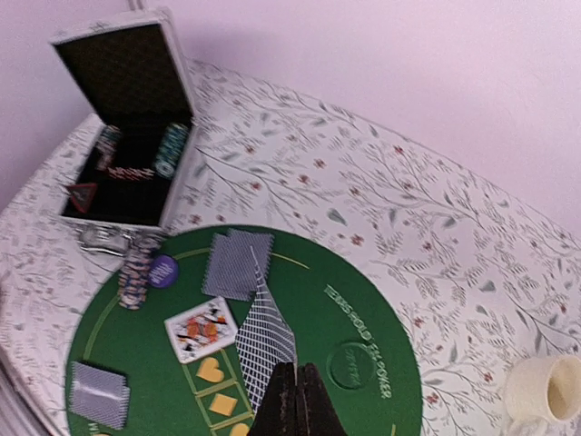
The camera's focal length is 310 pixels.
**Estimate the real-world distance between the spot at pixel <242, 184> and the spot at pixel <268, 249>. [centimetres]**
approx 11.9cm

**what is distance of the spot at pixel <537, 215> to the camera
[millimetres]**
The camera is 449mm from the spot at pixel <537, 215>.

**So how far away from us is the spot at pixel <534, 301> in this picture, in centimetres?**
Around 37.5cm.

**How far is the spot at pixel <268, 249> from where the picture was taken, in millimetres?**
It's 411mm away.

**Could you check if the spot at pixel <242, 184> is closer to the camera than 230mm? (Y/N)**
N

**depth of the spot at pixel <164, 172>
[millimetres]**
It's roughly 457mm from the lens.

